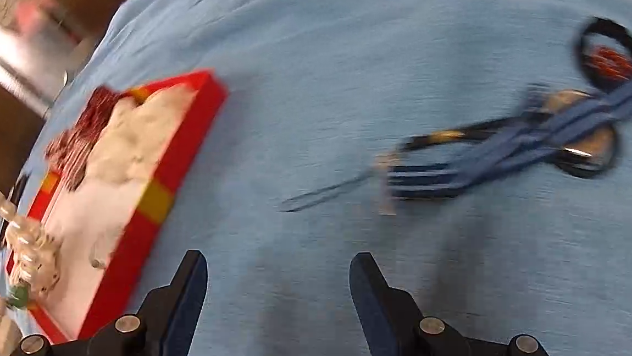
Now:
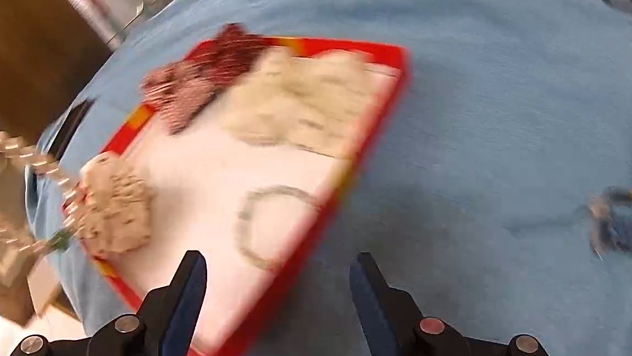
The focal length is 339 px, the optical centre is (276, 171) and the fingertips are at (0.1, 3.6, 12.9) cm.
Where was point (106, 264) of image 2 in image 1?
[34, 303]
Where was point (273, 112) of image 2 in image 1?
[111, 157]
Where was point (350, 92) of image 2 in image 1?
[163, 124]
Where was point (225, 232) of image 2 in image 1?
[94, 263]
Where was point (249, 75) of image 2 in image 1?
[105, 129]
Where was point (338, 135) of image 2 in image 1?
[152, 162]
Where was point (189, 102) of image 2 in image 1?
[74, 162]
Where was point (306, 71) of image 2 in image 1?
[134, 116]
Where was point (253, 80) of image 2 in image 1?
[106, 133]
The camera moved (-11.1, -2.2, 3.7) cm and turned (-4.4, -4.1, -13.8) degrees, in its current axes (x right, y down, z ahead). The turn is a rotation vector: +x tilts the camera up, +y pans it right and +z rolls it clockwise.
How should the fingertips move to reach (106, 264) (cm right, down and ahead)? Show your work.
Same point in image 1: (34, 303)
Lens distortion: too large to triangulate
Estimated depth: about 24.5 cm
Right of the camera: about -13.9 cm
Down from the camera: about 7.7 cm
From the fingertips = (right, down, depth) - fingertips = (-13.9, 7.7, 24.5) - (0.1, 3.6, 12.9) = (-14.0, 4.1, 11.6) cm
Would the fingertips close on that exact spot? no
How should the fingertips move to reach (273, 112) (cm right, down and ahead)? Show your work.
Same point in image 1: (111, 157)
Lens distortion: too large to triangulate
Estimated depth: about 23.8 cm
Right of the camera = (x - centre x) * depth / focal length = (273 - 276) * 23.8 / 339 = -0.2 cm
Down from the camera = (y - centre y) * depth / focal length = (112 - 171) * 23.8 / 339 = -4.1 cm
From the fingertips = (right, down, depth) - fingertips = (-0.2, -4.1, 23.8) - (0.1, 3.6, 12.9) = (-0.3, -7.7, 10.9) cm
Would the fingertips close on that exact spot? no
